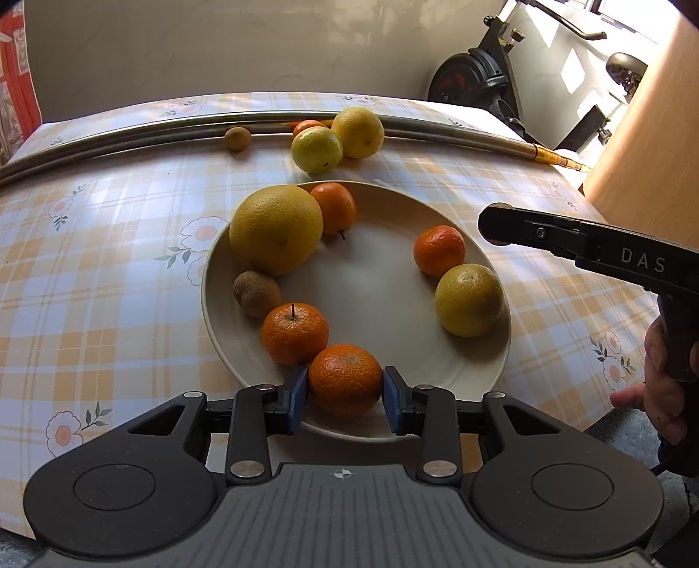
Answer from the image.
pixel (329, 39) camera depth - 109.2cm
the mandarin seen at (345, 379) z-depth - 13.2cm
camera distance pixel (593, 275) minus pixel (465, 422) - 20.6cm
